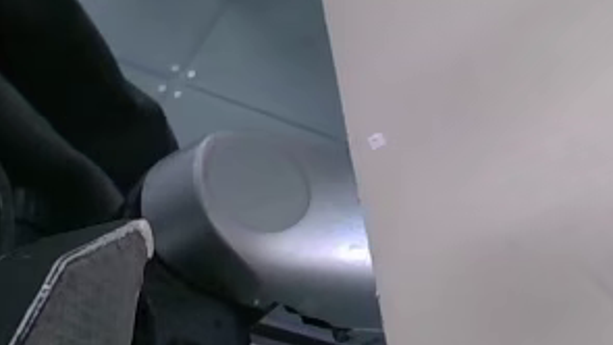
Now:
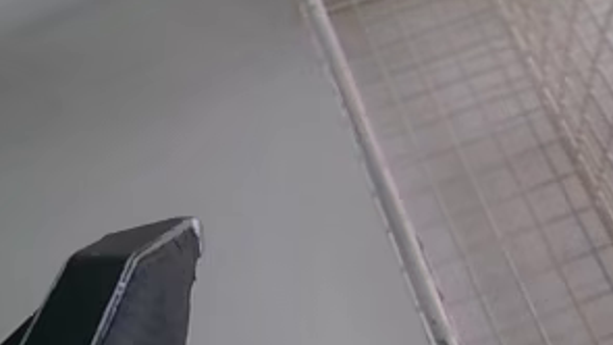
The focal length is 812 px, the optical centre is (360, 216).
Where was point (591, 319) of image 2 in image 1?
out of view
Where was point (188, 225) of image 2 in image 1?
on the gripper
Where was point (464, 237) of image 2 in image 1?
out of view
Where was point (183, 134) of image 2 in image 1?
out of view
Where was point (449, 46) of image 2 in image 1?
out of view
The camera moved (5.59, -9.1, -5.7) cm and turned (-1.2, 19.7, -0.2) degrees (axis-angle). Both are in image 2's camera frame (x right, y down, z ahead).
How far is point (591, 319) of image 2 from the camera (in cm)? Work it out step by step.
In image 1: out of view, so can't triangulate
Depth by eye ~ 26.1 cm
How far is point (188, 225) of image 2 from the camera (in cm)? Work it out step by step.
In image 1: it moves with the camera, so can't triangulate
Depth by eye ~ 10.0 cm
